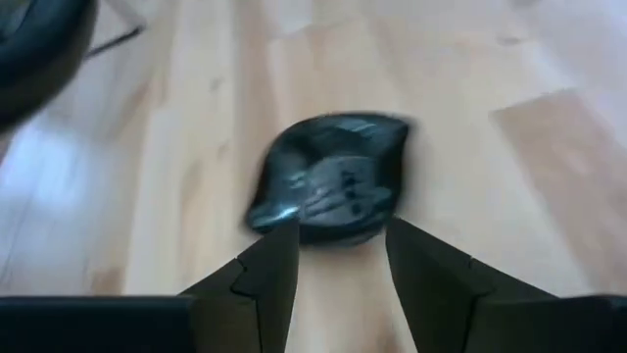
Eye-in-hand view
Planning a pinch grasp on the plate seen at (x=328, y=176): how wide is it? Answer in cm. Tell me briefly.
Measured across, the plate seen at (x=328, y=176) comes to 8.4 centimetres.

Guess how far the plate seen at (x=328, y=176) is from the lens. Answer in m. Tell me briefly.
The plate seen at (x=328, y=176) appears at a camera distance of 0.179 metres.

